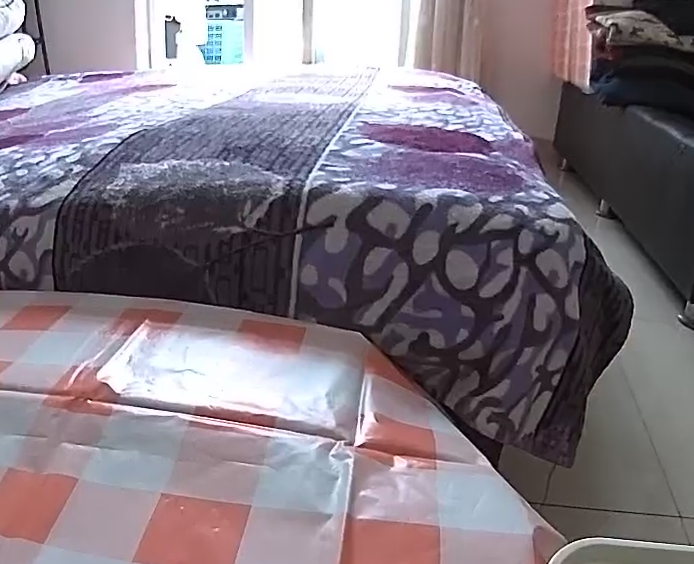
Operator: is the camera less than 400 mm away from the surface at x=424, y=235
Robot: no
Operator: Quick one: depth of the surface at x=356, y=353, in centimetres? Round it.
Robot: approx. 51 cm
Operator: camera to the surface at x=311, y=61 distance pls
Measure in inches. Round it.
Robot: approx. 101 in
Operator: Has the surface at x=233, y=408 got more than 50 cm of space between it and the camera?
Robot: no
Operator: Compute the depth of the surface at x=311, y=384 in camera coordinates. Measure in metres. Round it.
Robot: approx. 0.46 m
